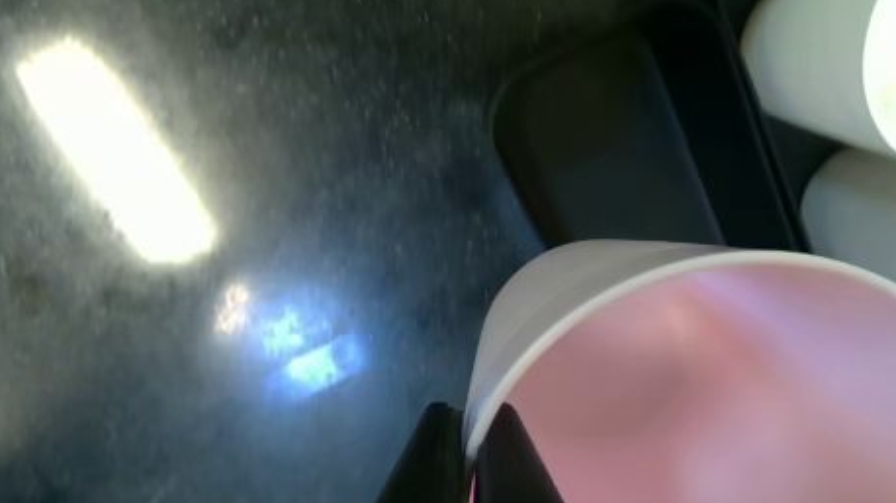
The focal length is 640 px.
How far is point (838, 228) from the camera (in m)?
0.248
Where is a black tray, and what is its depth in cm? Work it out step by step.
Location: (628, 134)
Opposite edges: (523, 201), (758, 114)
Apparent span = √((758 − 523)² + (201 − 114)²) = 251 px
Actual span ≈ 9.3 cm
Depth = focal length × actual span ÷ apparent span = 640 × 9.3 ÷ 251 = 23.7 cm
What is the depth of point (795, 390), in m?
0.122
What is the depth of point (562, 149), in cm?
26.1
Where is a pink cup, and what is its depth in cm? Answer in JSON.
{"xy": [763, 408], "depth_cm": 13.0}
